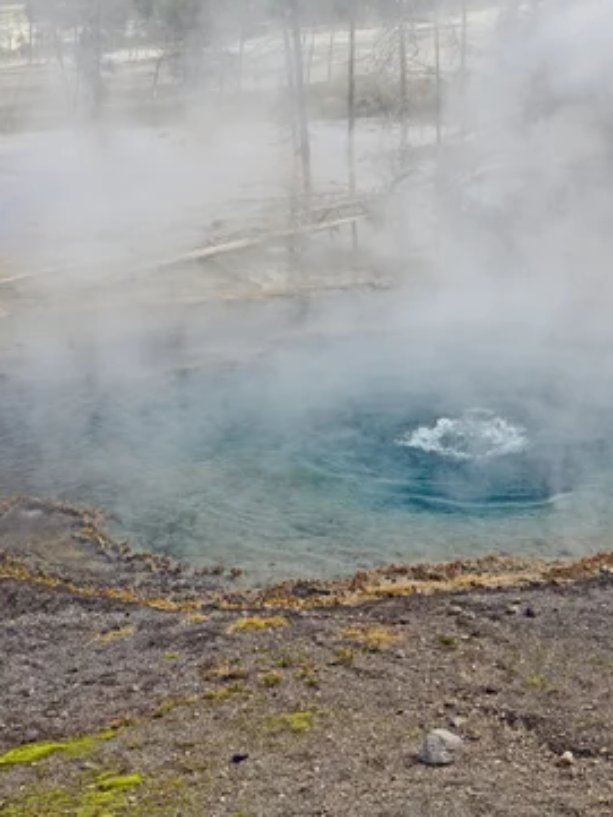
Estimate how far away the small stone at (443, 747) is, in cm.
518.0
